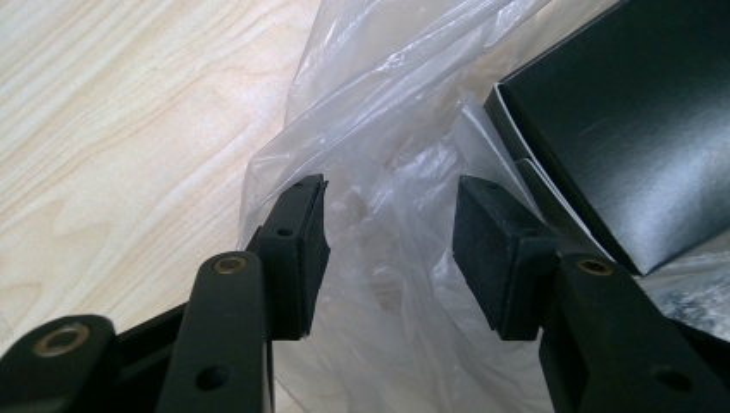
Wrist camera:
- depth reading for the spot at 374,145: 12.8 cm
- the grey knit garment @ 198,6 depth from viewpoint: Not in this picture
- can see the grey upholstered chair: No
- pixel of the box: 629,129
